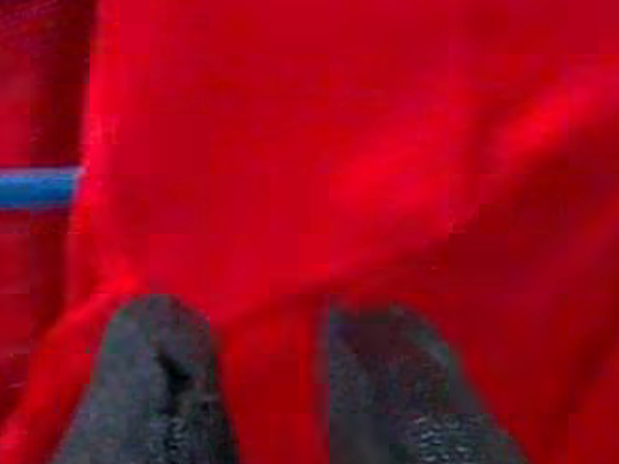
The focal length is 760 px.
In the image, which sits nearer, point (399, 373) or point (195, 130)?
point (399, 373)

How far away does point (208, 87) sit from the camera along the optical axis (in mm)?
126

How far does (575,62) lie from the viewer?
12.8cm

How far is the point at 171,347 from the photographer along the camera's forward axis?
76mm

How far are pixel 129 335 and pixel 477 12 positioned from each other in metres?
0.080

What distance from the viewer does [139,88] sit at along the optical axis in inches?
4.97

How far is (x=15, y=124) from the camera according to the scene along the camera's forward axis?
145 mm

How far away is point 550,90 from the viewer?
0.423 feet

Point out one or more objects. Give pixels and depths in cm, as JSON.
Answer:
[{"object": "red cloth", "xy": [397, 96], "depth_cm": 12.8}]

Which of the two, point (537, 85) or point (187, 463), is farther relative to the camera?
point (537, 85)

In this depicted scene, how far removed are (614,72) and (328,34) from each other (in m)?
0.046

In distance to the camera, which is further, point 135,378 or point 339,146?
point 339,146

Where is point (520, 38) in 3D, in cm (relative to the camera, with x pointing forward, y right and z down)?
(12.7, 3.3, -3.1)

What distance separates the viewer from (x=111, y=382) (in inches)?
2.85

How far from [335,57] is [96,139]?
44mm

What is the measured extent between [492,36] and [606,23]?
0.017 meters

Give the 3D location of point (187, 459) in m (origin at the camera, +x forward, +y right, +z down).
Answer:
(0.064, -0.011, 0.020)

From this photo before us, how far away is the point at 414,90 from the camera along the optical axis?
0.128 metres
